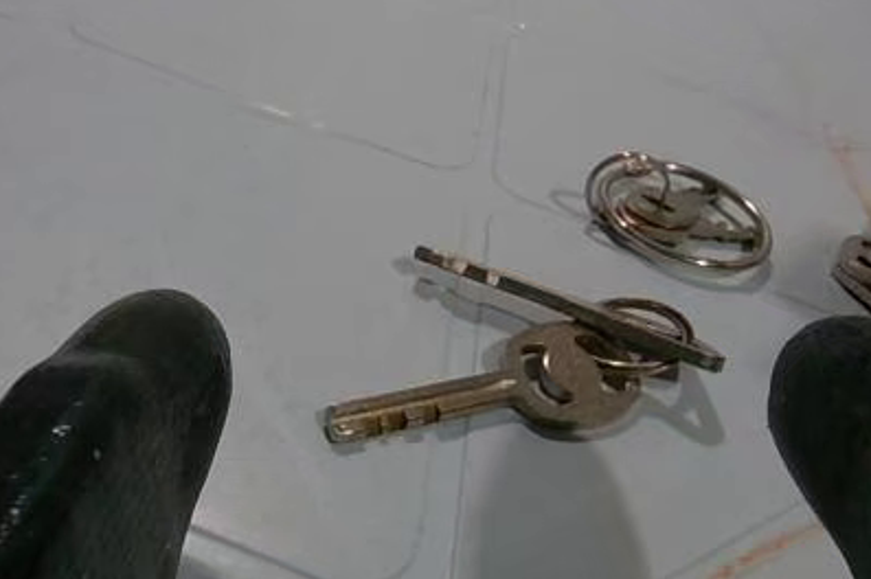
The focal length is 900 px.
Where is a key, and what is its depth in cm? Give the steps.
Location: (628, 332)
Edge pixels: (417, 259), (722, 365)
Apparent size = √((722 - 417)² + (365 - 259)²) = 323 px
Physical size ≈ 6.0 cm
Distance from the camera = focal length × physical size / apparent size = 900 × 6.0 / 323 = 16.7 cm
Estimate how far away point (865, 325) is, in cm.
9.4
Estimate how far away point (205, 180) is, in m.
0.184
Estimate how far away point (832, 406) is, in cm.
9.2
